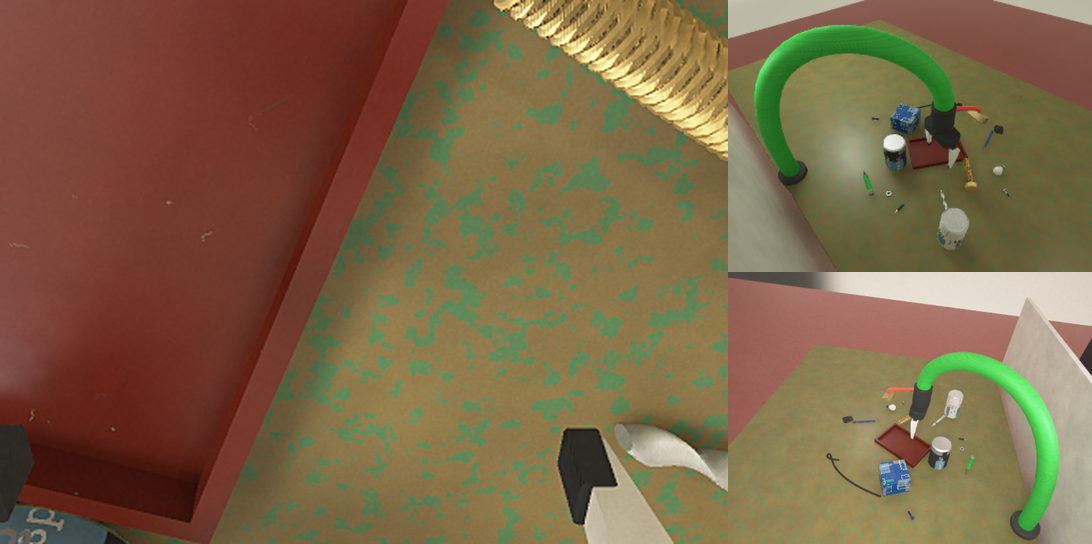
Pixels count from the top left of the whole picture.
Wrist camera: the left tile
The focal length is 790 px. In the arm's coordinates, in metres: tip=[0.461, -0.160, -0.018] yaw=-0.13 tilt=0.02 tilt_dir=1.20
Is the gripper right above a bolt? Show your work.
Bolt: at (712, 99)
Spot straight below the gripper: (306, 319)
Offset right in the picture ≈ 0.080 m
Offset up in the picture ≈ 0.063 m
Picture right, in the arm's axes = (cos(yaw), sin(yaw)) = (cos(-0.13), sin(-0.13)) = (0.992, -0.130)
Picture up, in the arm's axes = (-sin(yaw), cos(yaw)) = (0.130, 0.992)
Move = offset right * picture right + offset up * picture up = 0.080 * (0.992, -0.130) + 0.063 * (0.130, 0.992) = (0.088, 0.052) m
Target = tip + move = (0.461, -0.160) + (0.088, 0.052) = (0.549, -0.108) m
Distance to move = sqrt(0.088^2 + 0.052^2) = 0.102 m
Lined up (within 0.02 m)? 0.102 >= 0.02, so no
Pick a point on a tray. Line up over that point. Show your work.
Tray: at (112, 110)
Spot straight below the gripper: (306, 319)
Offset right in the picture ≈ -0.044 m
Offset up in the picture ≈ 0.048 m
Picture right, in the arm's axes = (cos(yaw), sin(yaw)) = (cos(-0.13), sin(-0.13)) = (0.992, -0.130)
Picture up, in the arm's axes = (-sin(yaw), cos(yaw)) = (0.130, 0.992)
Move = offset right * picture right + offset up * picture up = -0.044 * (0.992, -0.130) + 0.048 * (0.130, 0.992) = (-0.037, 0.053) m
Target = tip + move = (0.461, -0.160) + (-0.037, 0.053) = (0.424, -0.107) m
Distance to move = sqrt((-0.037)^2 + 0.053^2) = 0.065 m
Lined up to begin with (within 0.02 m)? 0.065 >= 0.02, so no
